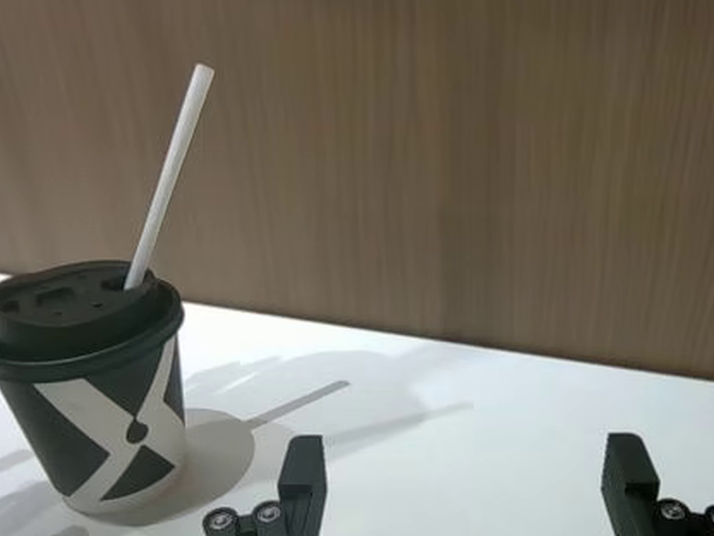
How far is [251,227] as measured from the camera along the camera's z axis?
0.49 meters

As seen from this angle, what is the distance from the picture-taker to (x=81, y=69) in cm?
49.4

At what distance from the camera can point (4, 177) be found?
0.57m

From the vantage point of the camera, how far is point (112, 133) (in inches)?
19.96

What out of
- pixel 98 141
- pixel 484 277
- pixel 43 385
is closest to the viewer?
pixel 43 385

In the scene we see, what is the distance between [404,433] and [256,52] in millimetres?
250

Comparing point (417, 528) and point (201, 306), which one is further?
point (201, 306)

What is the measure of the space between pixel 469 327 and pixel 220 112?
219mm

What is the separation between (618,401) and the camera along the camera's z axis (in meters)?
0.39

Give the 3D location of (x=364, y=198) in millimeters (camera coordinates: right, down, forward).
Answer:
(6, -45, 445)

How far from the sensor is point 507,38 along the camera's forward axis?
368 mm

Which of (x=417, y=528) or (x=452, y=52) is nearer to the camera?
(x=417, y=528)

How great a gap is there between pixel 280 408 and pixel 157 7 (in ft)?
0.87

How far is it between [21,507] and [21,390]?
8.8cm

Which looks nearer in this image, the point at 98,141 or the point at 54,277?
the point at 54,277

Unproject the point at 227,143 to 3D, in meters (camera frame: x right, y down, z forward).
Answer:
(-0.086, -0.083, 0.472)

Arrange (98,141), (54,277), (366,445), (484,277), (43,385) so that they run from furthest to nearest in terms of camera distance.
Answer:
(98,141), (484,277), (366,445), (54,277), (43,385)

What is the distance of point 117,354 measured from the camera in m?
0.29

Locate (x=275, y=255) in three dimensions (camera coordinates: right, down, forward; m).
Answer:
(-0.057, -0.009, 0.494)

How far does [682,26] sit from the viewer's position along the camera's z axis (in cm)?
32.9

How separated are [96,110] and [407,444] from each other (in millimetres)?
327

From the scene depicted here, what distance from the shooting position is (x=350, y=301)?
48.4 centimetres

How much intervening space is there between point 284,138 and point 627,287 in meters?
0.24
